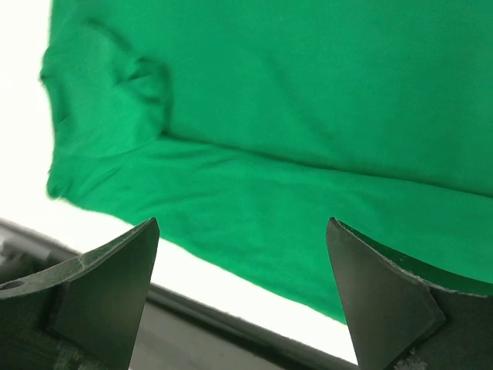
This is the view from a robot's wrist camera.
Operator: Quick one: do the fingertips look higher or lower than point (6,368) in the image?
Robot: In the image, the fingertips appear higher than point (6,368).
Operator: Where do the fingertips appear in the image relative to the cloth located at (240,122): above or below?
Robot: In the image, the fingertips are below the cloth located at (240,122).
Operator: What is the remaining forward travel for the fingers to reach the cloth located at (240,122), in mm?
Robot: 140 mm or so.
